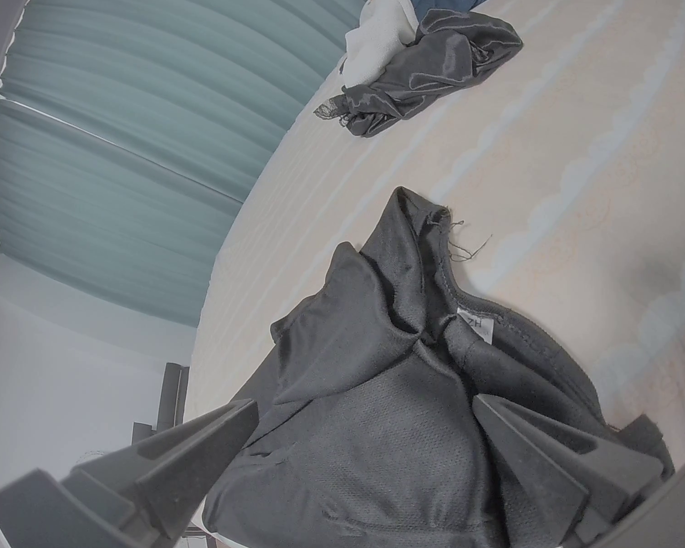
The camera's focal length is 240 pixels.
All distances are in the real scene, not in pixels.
Going straight from the spot at pixel (423, 191) to the spot at pixel (438, 99) covers 12.2 cm.
The distance between the lens and the spot at pixel (423, 191) is 17.7 cm.
The direct distance between the spot at pixel (478, 374) and the spot at pixel (454, 431) works out to 2.8 cm.
